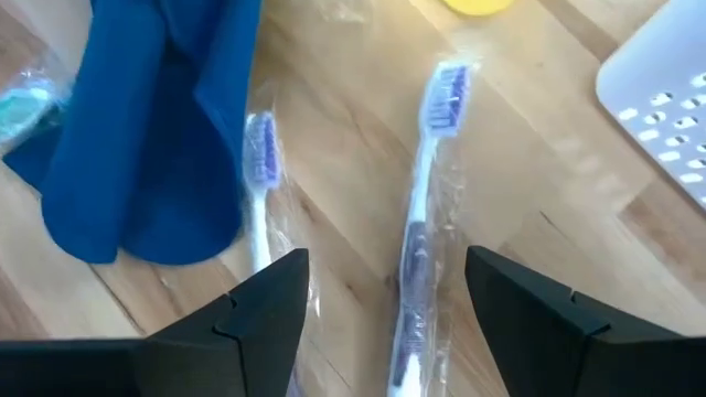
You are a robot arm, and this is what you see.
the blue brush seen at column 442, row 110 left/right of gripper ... Right.
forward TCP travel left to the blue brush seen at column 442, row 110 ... 5.1 centimeters.
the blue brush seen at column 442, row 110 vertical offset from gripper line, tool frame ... Up: 3.8 centimeters.
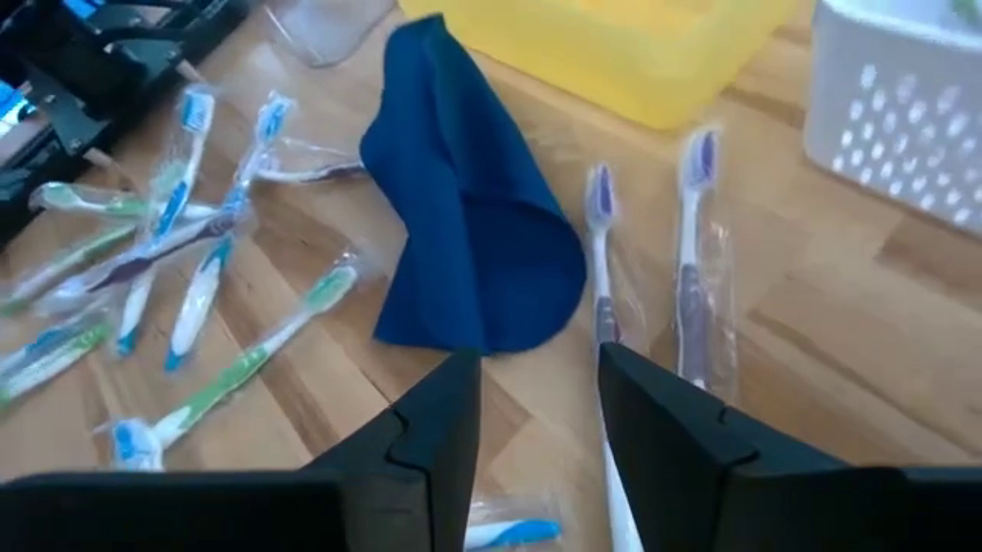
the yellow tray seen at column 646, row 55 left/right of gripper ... Right.
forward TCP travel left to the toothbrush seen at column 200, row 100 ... 26.7 centimeters.
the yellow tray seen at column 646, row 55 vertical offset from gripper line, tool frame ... Up: 7.0 centimeters.
